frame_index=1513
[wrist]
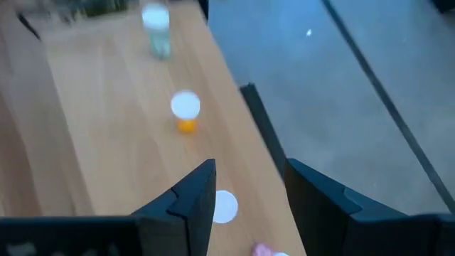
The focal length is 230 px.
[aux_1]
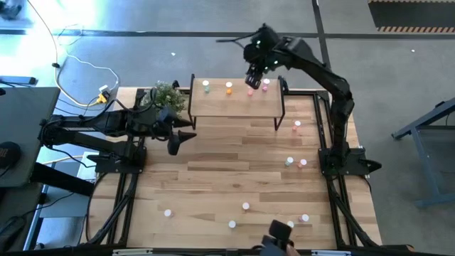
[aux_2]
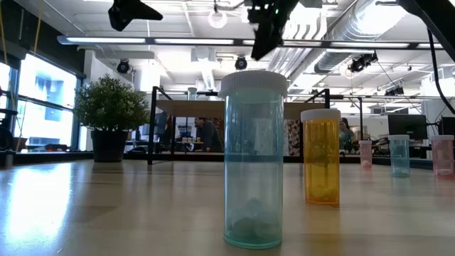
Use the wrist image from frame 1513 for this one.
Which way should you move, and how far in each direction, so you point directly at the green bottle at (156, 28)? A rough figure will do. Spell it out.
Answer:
Nine centimetres left; seven centimetres up.
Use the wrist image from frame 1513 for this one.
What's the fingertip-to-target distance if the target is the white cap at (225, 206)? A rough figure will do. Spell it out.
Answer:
Ten centimetres.
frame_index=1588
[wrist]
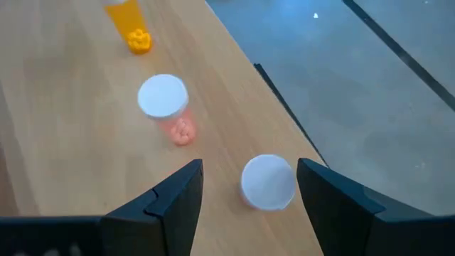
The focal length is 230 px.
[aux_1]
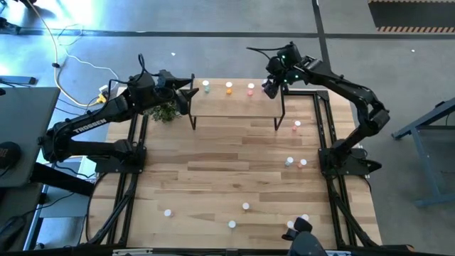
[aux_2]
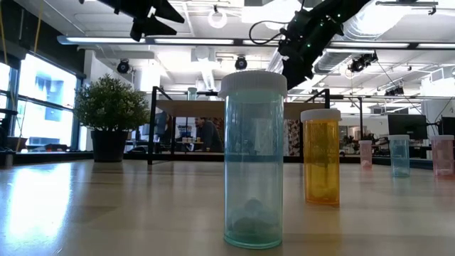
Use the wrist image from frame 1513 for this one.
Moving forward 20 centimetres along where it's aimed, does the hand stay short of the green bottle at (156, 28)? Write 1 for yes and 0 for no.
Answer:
0
